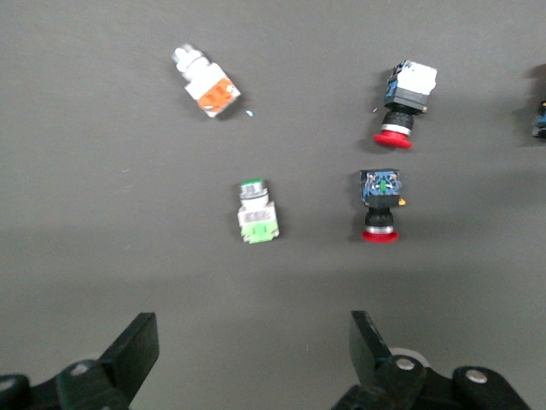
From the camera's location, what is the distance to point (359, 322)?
0.137 m

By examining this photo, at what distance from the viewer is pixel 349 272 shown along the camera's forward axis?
38.4 centimetres

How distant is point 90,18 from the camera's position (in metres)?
0.314

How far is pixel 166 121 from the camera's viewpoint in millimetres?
339

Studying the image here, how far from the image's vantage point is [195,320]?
393mm

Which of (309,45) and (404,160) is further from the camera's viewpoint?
(404,160)

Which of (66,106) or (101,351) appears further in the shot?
(101,351)

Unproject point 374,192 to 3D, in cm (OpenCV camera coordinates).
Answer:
(9.9, -1.6, 33.3)

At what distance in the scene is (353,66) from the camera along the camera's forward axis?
0.331 metres

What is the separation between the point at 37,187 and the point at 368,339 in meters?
0.375

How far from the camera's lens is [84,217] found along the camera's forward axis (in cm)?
36.0

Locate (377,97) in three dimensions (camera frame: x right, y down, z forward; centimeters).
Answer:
(10.5, -11.4, 33.9)

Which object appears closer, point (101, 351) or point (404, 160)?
point (404, 160)

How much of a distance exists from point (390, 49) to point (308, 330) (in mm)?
325

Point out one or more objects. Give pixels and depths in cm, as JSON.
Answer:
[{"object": "green-topped button", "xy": [257, 211], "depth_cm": 33.5}]

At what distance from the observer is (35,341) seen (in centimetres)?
39.4

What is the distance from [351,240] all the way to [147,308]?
0.252 meters

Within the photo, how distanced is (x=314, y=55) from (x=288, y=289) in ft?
0.833
